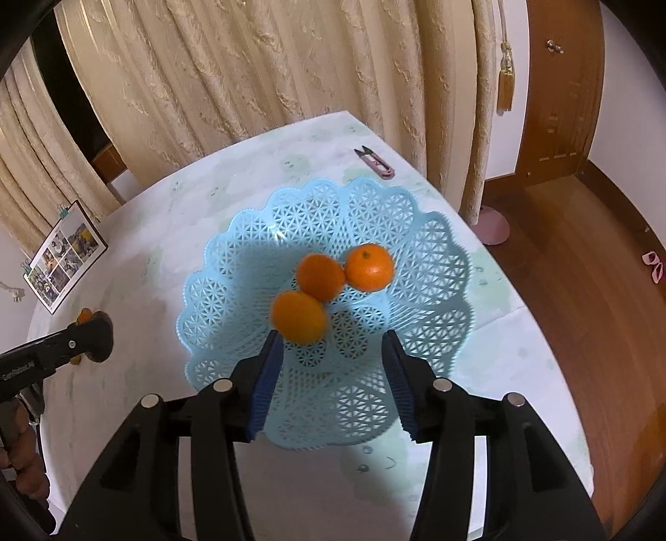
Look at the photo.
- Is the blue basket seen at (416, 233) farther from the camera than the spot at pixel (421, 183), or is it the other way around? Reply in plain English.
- Out of the blue basket seen at (416, 233) and the spot at pixel (421, 183), the one further from the camera is the spot at pixel (421, 183).
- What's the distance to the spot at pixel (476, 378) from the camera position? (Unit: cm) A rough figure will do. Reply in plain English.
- Measured from the camera, the spot at pixel (476, 378) is 15 cm away.
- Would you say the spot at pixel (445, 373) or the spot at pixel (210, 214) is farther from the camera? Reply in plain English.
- Out of the spot at pixel (445, 373) and the spot at pixel (210, 214), the one further from the camera is the spot at pixel (210, 214).
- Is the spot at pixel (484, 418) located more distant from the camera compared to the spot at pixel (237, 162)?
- Nope
